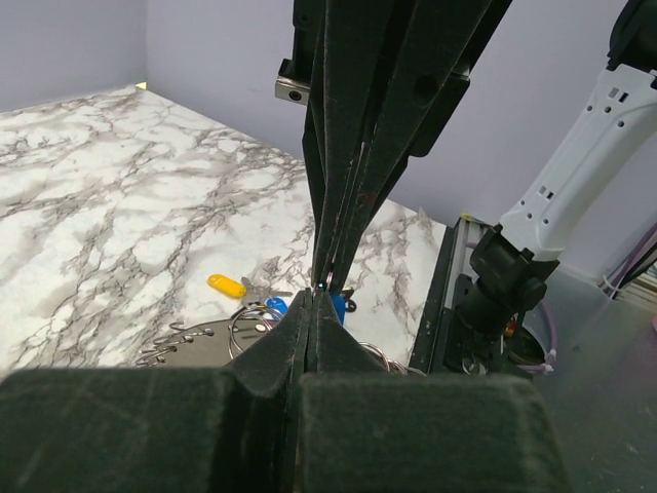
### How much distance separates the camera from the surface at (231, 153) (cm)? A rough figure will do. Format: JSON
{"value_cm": 73}

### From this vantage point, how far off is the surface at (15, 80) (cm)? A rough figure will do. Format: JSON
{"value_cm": 63}

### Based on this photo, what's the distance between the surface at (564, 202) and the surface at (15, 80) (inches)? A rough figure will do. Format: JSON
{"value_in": 31}

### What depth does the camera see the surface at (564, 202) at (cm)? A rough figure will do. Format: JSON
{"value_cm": 40}

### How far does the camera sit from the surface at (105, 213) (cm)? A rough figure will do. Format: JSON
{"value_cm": 51}

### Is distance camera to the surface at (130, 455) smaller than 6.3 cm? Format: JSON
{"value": true}

